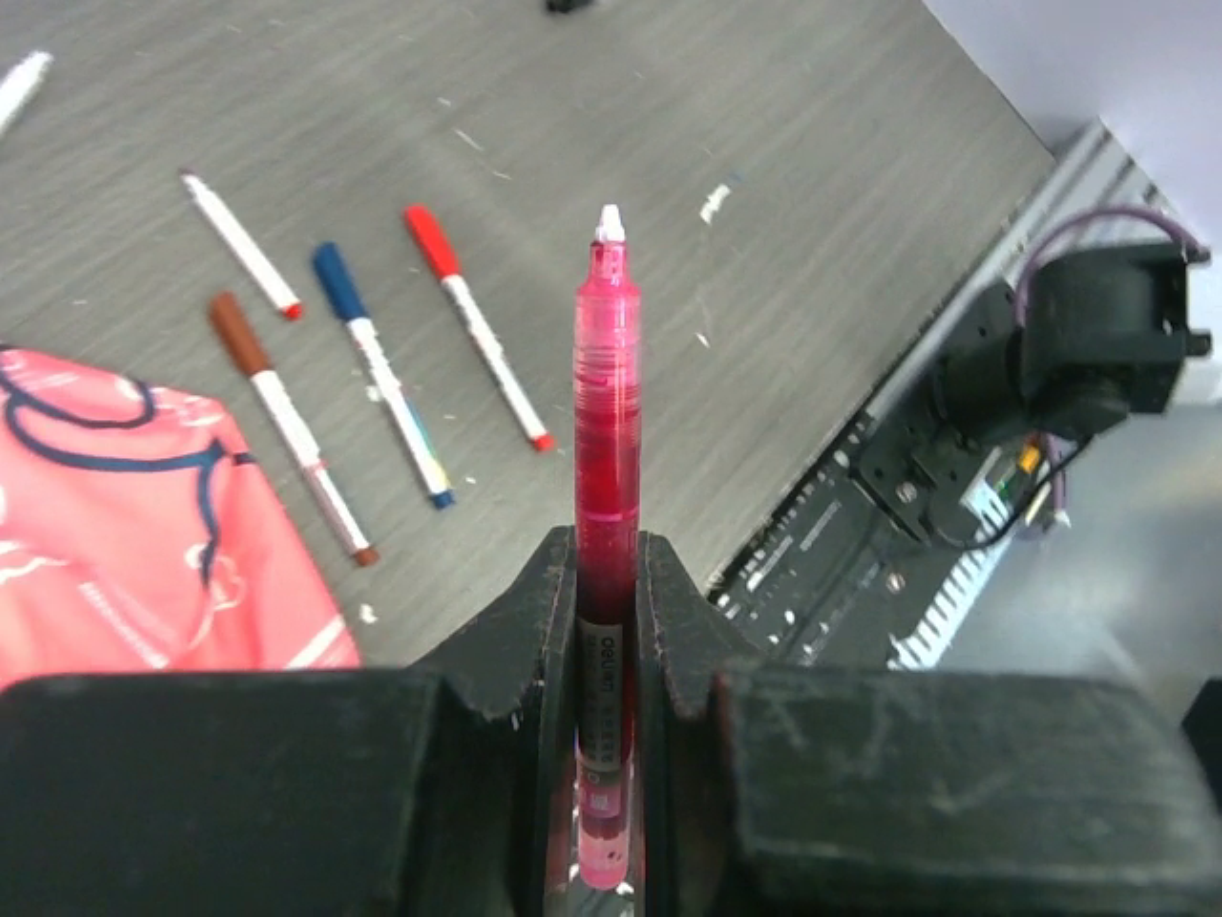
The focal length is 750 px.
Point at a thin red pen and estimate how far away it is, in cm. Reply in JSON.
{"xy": [608, 297], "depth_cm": 9.9}
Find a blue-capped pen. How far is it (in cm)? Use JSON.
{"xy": [329, 262], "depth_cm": 36.0}
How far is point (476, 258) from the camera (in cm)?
39.7
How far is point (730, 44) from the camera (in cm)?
49.0
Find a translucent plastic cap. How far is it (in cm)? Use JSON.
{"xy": [608, 230], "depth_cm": 9.8}
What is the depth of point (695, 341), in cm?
43.4
